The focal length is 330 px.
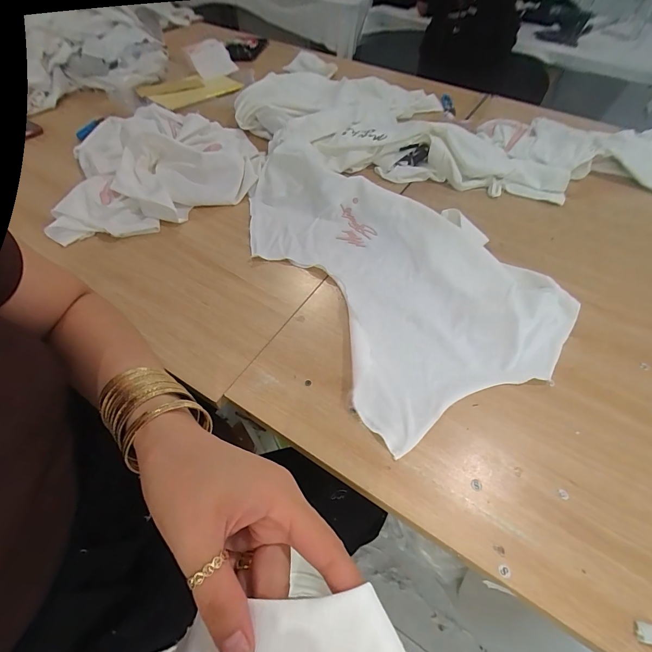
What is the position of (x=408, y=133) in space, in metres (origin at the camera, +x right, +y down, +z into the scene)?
(0.167, -0.391, 0.669)

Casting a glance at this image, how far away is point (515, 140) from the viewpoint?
69.9 centimetres

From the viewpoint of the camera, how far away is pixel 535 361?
435mm

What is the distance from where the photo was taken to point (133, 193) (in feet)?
1.948

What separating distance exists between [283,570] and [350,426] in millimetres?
237

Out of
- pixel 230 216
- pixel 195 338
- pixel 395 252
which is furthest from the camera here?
pixel 230 216

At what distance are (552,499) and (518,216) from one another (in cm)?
51.0

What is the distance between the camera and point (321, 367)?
1.441 ft

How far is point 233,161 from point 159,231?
0.206m

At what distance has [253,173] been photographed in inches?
26.08

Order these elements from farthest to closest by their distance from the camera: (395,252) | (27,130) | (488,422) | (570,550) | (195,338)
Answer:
(27,130), (395,252), (195,338), (488,422), (570,550)

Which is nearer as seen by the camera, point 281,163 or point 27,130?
point 281,163

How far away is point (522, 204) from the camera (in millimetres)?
666

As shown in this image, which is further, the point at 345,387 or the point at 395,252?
the point at 395,252

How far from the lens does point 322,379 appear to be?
42.9 centimetres

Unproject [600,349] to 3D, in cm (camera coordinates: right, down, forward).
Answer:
(39.1, 3.3, 47.1)

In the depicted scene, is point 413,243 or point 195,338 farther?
point 413,243

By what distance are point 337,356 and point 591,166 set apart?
74.8 centimetres

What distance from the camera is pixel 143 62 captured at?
1.010 meters

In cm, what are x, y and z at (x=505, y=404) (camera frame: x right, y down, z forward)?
(22.5, 9.9, 41.4)

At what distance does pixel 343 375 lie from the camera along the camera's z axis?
43.6 cm

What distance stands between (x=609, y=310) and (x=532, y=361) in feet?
0.661

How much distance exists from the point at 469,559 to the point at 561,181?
2.287ft
